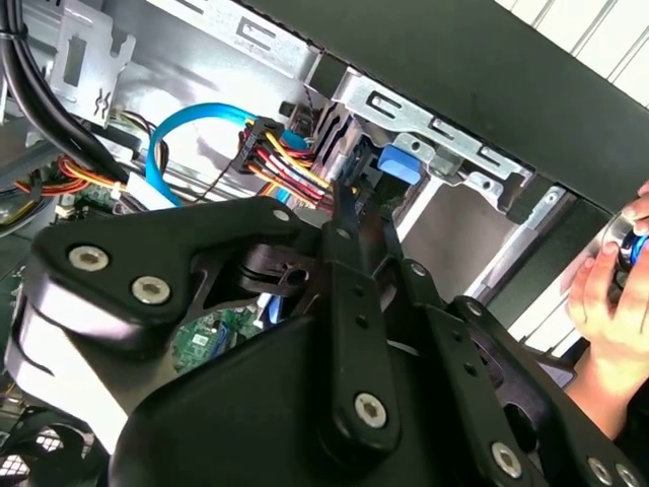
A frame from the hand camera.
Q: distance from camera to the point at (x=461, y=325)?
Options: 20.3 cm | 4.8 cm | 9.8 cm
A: 9.8 cm
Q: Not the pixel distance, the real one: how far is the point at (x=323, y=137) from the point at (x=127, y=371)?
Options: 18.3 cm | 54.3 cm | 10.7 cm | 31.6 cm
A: 18.3 cm
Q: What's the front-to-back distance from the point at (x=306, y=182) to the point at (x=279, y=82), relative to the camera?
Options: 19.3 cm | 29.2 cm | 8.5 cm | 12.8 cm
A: 12.8 cm
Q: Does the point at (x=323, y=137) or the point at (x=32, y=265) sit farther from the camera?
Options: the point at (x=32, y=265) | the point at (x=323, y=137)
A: the point at (x=323, y=137)
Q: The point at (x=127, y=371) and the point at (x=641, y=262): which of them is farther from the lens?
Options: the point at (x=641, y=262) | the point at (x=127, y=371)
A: the point at (x=641, y=262)
